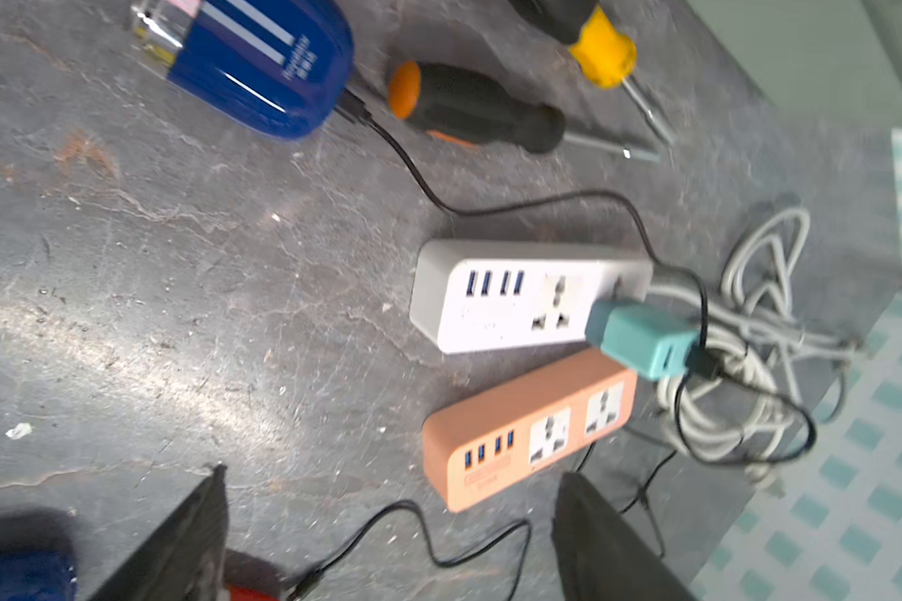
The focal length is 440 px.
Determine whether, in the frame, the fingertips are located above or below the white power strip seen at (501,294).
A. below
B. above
A
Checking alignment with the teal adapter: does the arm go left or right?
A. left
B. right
B
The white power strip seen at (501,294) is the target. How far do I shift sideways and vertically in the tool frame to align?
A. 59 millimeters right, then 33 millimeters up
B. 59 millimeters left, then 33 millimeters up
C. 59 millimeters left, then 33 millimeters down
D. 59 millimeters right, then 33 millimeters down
D
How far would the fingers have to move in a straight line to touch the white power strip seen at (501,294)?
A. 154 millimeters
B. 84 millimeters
A
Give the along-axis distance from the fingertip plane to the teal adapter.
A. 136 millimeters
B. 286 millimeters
A
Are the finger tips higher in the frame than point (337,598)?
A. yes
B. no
A
